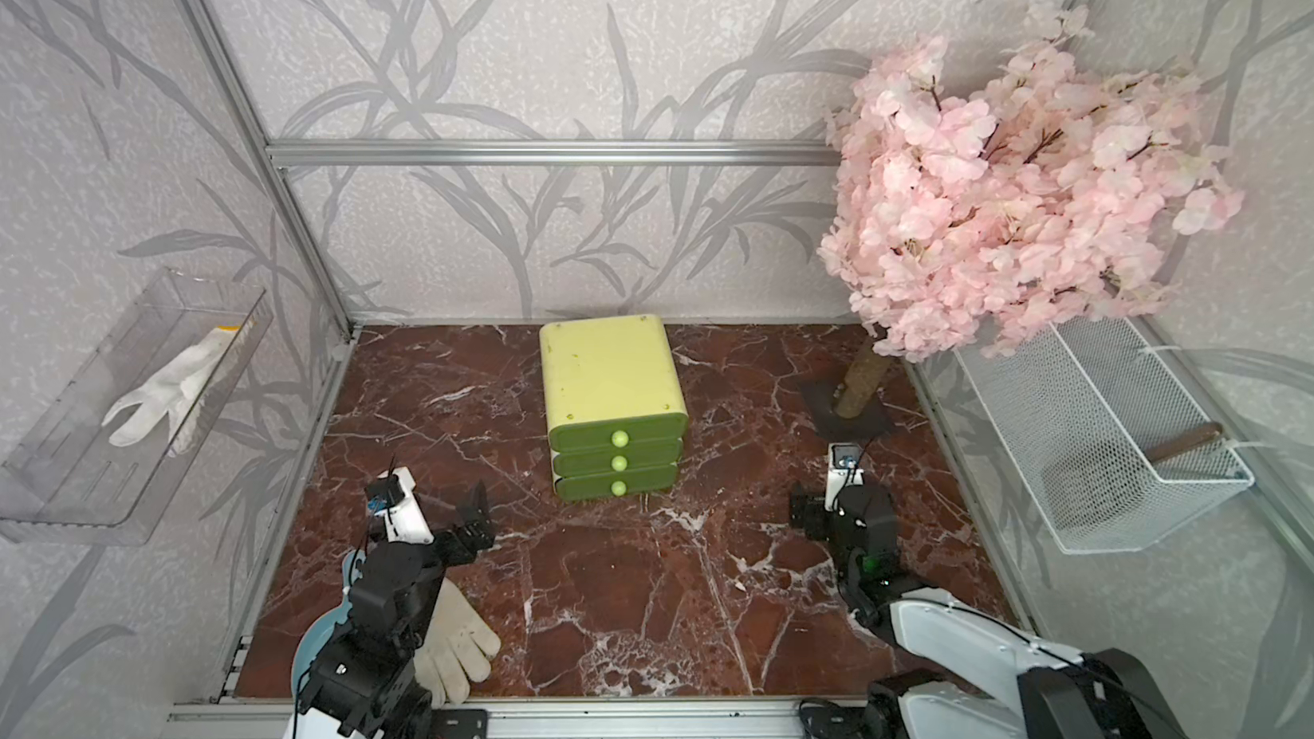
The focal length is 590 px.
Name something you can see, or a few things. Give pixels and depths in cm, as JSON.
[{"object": "white wire basket", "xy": [1102, 431], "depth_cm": 64.1}, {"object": "pink cherry blossom tree", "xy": [977, 207], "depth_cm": 68.0}, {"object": "brush in basket", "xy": [1093, 491], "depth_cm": 87.0}]
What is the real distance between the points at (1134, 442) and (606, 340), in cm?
63.0
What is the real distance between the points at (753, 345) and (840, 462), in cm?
45.4
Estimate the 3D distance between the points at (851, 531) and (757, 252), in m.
0.62
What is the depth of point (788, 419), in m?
1.08
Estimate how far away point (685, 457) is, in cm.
102.9
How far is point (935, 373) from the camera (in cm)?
117.8
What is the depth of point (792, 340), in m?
1.21
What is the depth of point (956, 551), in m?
0.92
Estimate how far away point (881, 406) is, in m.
1.10
